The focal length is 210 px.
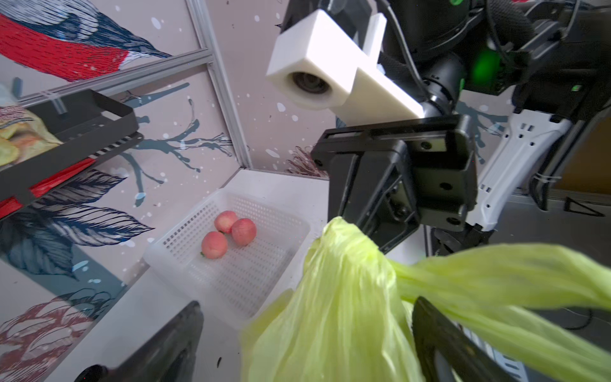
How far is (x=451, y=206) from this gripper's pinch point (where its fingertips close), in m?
0.106

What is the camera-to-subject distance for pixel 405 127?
5.03 inches

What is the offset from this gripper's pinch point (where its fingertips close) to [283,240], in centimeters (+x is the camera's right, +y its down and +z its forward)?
(-5.6, 8.8, 49.6)

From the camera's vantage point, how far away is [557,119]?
31.2cm

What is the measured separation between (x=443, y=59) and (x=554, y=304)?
0.160 metres

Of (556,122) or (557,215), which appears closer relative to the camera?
(556,122)

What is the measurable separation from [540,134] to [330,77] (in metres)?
0.423

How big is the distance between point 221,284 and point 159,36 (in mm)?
661

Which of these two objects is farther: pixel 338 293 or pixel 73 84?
pixel 73 84

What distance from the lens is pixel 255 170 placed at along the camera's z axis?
36.09 inches

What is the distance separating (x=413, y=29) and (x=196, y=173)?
796mm

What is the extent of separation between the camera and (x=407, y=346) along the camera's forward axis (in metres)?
0.080

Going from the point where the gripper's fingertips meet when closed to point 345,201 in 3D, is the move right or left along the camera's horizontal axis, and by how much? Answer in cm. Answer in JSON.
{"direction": "right", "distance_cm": 2.5}

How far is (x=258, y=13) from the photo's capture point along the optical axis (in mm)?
627

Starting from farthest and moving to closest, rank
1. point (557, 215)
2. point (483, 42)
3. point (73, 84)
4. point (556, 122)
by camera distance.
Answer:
point (557, 215) → point (73, 84) → point (556, 122) → point (483, 42)

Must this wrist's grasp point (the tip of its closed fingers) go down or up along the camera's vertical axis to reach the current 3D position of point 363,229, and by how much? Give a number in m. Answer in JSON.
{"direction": "up", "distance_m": 0.028}

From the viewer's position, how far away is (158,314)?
1.627 ft

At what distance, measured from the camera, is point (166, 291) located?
53.6 cm

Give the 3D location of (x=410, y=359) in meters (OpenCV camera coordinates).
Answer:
(0.039, 0.059, 0.078)

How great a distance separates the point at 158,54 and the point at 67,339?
69.6 cm

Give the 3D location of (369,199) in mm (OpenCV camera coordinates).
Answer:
(36, 7, 118)

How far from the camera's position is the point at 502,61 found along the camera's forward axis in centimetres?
17.2

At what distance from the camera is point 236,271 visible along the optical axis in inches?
21.68

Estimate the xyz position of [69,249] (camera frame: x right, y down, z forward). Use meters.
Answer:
(-0.531, 0.132, 0.484)

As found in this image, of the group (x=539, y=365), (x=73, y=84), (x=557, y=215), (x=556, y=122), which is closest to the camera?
(x=539, y=365)

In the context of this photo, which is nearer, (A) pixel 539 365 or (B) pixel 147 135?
(A) pixel 539 365

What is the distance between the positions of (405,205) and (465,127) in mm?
51
